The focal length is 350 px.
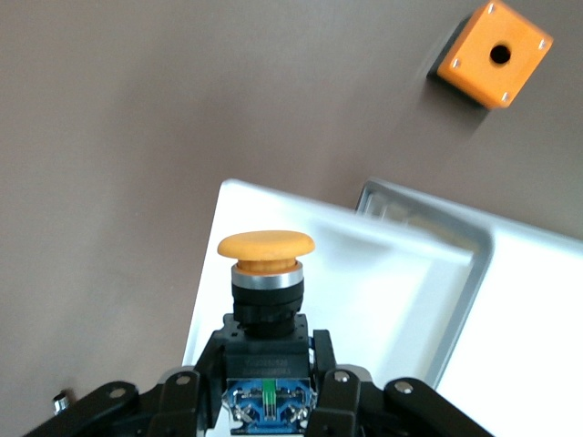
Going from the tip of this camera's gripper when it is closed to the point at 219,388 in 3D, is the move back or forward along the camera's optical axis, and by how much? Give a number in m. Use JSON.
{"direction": "back", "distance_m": 0.027}

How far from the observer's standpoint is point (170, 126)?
17.00 inches

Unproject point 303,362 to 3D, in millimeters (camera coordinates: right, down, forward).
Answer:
(4, 56, 137)

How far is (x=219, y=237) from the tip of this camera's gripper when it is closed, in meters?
0.074

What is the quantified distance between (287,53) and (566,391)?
394 mm

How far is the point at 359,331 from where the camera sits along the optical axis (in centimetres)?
23.2

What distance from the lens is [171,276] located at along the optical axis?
48.3 centimetres

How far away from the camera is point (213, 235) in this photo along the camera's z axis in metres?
0.210

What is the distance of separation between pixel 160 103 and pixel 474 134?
1.257 feet

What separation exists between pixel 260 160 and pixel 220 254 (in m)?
0.309

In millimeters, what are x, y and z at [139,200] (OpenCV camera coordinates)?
(-200, -25, 456)

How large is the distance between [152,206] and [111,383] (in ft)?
1.235

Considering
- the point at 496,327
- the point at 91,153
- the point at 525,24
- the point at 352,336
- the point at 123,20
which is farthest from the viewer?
the point at 91,153

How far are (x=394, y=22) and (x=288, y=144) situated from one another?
7.23 inches

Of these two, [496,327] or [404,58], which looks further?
[404,58]

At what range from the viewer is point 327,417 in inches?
3.50

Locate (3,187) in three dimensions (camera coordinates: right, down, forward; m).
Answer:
(-0.377, -0.043, 0.453)

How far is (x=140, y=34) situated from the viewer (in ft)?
1.331

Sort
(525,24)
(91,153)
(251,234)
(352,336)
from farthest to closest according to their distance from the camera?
(91,153), (525,24), (352,336), (251,234)

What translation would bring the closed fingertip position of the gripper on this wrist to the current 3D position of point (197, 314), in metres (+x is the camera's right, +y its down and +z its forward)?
(-0.054, 0.004, 0.074)

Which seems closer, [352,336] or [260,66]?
[352,336]

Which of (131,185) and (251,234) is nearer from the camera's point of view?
(251,234)

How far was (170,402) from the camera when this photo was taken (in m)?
0.102

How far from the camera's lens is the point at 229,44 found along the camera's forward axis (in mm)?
408

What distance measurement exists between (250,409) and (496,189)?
0.428 meters

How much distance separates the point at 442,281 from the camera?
0.200 metres

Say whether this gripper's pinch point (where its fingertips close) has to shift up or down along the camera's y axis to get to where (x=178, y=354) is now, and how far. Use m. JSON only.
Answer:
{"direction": "down", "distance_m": 0.138}
